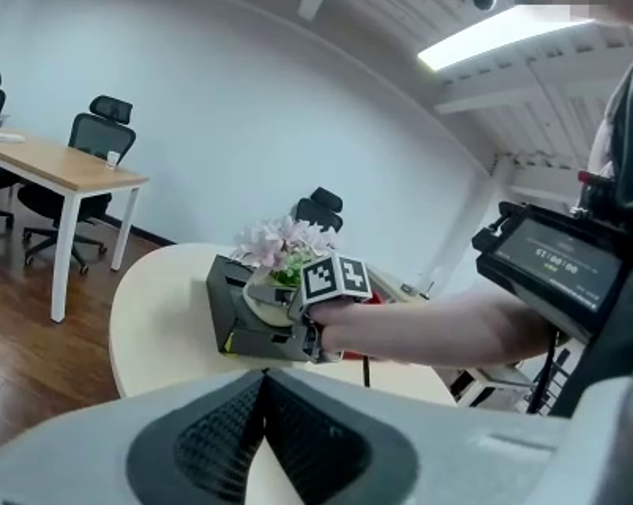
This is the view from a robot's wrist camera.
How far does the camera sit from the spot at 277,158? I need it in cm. 222.9 cm, roughly.
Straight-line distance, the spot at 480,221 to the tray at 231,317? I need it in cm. Estimated: 355.4 cm.
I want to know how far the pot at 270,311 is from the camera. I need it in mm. 409 mm.
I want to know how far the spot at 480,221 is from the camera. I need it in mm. Maybe 2995 mm.
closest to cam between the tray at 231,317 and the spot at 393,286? The tray at 231,317 is nearer the lens.
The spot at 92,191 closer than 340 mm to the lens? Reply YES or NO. NO
